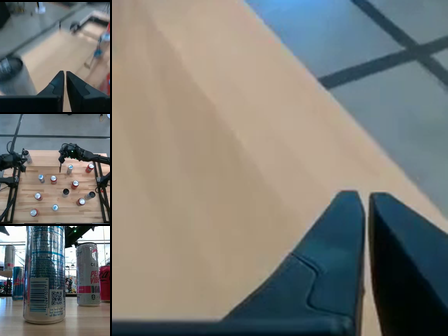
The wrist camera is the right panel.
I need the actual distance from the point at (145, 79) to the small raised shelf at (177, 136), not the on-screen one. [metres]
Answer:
0.062 metres
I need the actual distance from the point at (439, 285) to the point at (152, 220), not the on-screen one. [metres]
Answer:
0.240 metres
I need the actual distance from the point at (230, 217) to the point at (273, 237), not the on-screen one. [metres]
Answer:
0.028 metres
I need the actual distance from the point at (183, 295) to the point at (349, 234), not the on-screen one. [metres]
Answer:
0.194 metres
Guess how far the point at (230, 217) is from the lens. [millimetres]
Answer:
290 millimetres
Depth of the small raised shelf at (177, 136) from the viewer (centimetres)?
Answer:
32.8 centimetres
